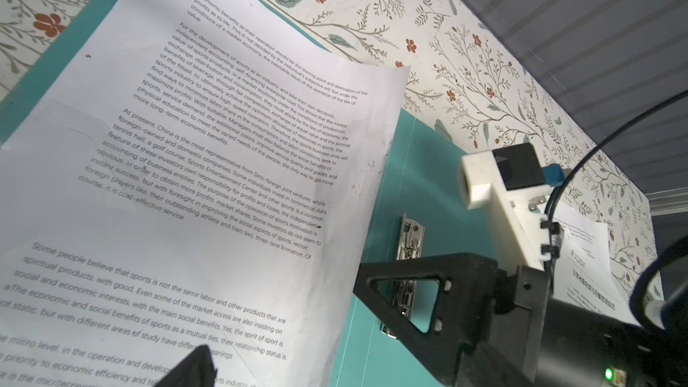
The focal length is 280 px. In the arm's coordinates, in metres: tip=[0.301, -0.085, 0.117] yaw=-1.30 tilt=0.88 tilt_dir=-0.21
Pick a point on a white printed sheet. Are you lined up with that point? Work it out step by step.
White printed sheet: at (203, 169)
Going straight down, the gripper lands at: (262, 327)
Gap right in the image ≈ -0.047 m
Gap up in the image ≈ 0.094 m
Image right, in the arm's axes = (cos(yaw), sin(yaw)) = (cos(-1.30), sin(-1.30)) = (0.267, -0.964)
Image up, in the arm's axes = (-sin(yaw), cos(yaw)) = (0.964, 0.267)
Move = gap right × image right + gap up × image up = -0.047 × (0.267, -0.964) + 0.094 × (0.964, 0.267) = (0.078, 0.070) m
Target = tip + move = (0.301, -0.085) + (0.078, 0.070) = (0.379, -0.015) m
Distance to move = √(0.078² + 0.070²) = 0.105 m
Lined up (within 0.02 m)? 0.105 ≥ 0.02, so no
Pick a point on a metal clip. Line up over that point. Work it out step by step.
Metal clip: at (410, 245)
Going straight down, the gripper lands at: (262, 327)
Gap right in the image ≈ 0.126 m
Gap up in the image ≈ 0.057 m
Image right, in the arm's axes = (cos(yaw), sin(yaw)) = (cos(-1.30), sin(-1.30)) = (0.267, -0.964)
Image up, in the arm's axes = (-sin(yaw), cos(yaw)) = (0.964, 0.267)
Move = gap right × image right + gap up × image up = 0.126 × (0.267, -0.964) + 0.057 × (0.964, 0.267) = (0.089, -0.106) m
Target = tip + move = (0.301, -0.085) + (0.089, -0.106) = (0.390, -0.191) m
Distance to move = √(0.089² + (-0.106)²) = 0.138 m
Lined up before moving (within 0.02 m)? 0.138 ≥ 0.02, so no
